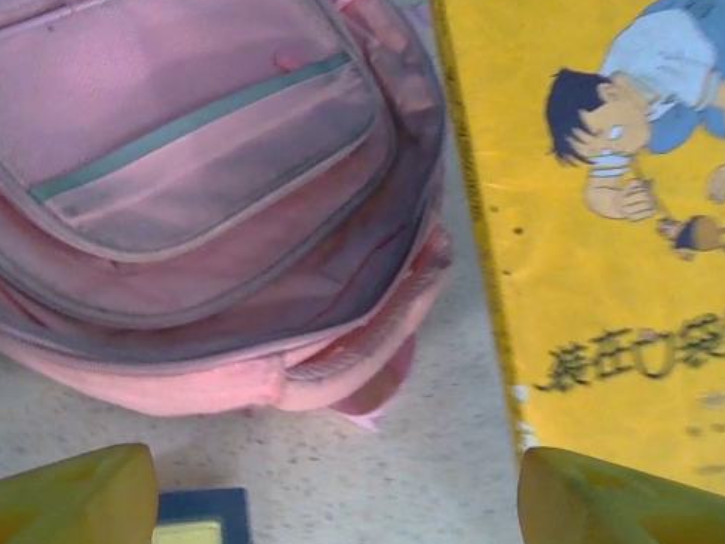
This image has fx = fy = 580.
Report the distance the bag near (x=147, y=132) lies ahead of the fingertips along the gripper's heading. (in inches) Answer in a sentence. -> The gripper's remaining advance to be level with the bag is 8.3 in.
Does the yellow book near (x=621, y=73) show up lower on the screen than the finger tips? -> No.
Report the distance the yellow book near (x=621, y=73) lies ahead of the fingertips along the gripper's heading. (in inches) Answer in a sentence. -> The gripper's remaining advance to be level with the yellow book near (x=621, y=73) is 5.8 in.
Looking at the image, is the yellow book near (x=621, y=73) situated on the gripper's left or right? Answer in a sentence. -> Relative to the end effector, the yellow book near (x=621, y=73) falls on the right.
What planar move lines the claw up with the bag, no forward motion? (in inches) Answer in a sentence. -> Relative to where the gripper currently aims, the bag lies 3.7 in left and 0.1 in up.
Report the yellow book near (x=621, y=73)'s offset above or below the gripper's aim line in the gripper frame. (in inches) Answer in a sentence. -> In the gripper frame, the vertical correction needed to align with the yellow book near (x=621, y=73) is 1.6 in up.
